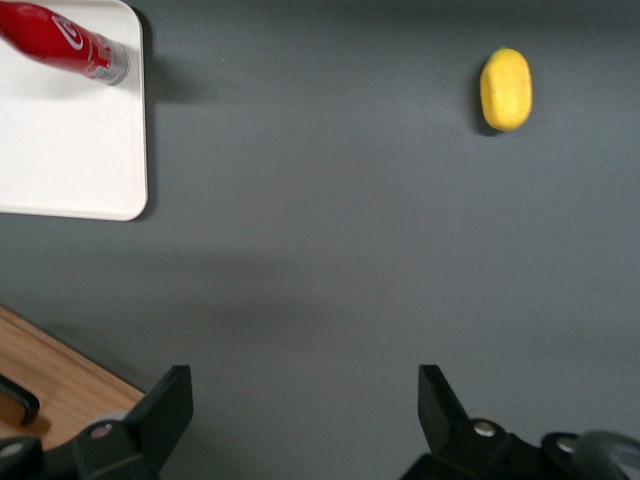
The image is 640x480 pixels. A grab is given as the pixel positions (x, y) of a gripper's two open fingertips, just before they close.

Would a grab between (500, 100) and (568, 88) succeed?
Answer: No

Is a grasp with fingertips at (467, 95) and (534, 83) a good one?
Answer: Yes

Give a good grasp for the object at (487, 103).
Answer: [[469, 96], [532, 88]]

